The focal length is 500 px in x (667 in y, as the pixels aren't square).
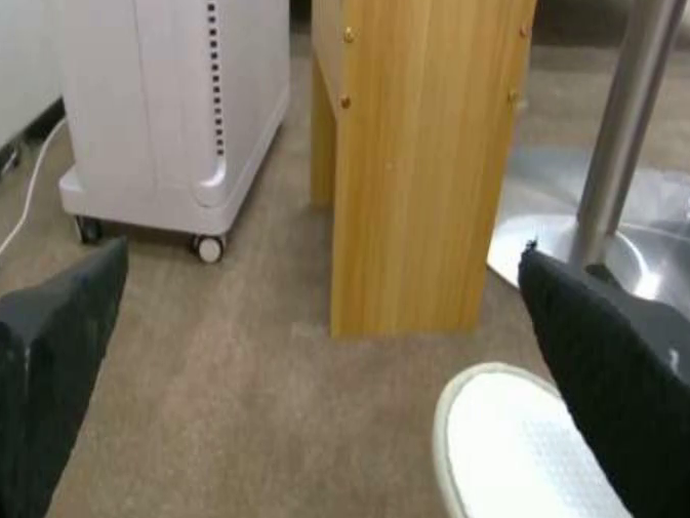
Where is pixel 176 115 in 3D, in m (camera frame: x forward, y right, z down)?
(0.774, -0.269, -0.172)

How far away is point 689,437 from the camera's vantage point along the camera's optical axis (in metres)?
0.087

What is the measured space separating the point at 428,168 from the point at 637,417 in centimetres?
59.7

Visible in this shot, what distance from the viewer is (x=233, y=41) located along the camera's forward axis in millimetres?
806

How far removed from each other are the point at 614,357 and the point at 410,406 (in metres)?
0.615

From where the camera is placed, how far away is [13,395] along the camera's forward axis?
0.079m

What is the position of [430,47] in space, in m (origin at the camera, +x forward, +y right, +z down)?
(0.611, 0.097, -0.187)

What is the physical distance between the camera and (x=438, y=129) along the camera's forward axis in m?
0.659

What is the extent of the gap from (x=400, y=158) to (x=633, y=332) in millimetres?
582

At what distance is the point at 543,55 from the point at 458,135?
1199 mm

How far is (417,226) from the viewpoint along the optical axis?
715 mm

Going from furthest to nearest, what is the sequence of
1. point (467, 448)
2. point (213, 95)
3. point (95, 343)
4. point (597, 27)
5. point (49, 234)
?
1. point (597, 27)
2. point (49, 234)
3. point (213, 95)
4. point (467, 448)
5. point (95, 343)

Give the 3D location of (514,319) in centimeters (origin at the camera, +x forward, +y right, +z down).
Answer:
(83.5, 26.4, 7.2)

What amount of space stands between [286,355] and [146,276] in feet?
0.975

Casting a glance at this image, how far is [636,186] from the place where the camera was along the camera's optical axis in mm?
1116

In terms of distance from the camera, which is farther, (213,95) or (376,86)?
(213,95)

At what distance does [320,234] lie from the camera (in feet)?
3.189

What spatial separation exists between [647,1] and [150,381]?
0.896m

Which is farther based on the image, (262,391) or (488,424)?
(262,391)

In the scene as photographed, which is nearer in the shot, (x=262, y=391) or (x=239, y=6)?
(x=262, y=391)

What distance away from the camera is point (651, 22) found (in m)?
0.873

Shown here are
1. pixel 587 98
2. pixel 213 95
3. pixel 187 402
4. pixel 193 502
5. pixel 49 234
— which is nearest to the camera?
pixel 193 502

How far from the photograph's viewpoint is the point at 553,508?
0.887 ft
